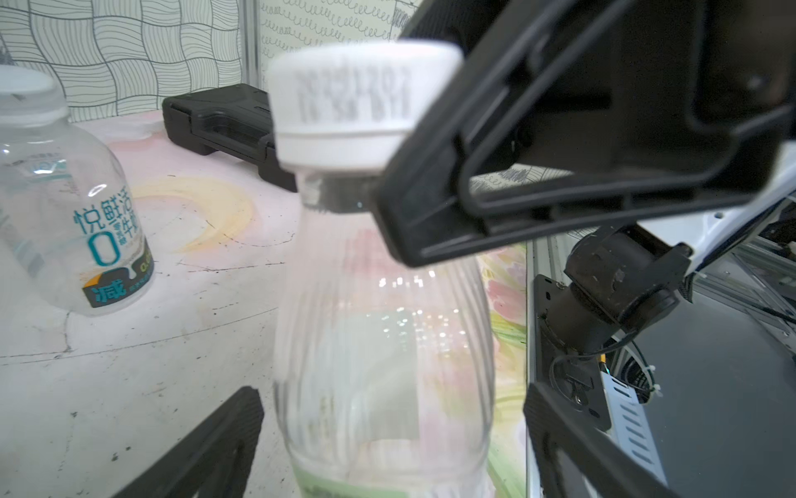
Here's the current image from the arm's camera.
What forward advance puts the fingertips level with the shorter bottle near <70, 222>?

0.11 m

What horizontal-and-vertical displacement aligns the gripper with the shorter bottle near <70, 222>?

left by 0.21 m / up by 0.02 m

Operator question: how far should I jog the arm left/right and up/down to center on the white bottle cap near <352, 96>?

left by 0.01 m / up by 0.09 m

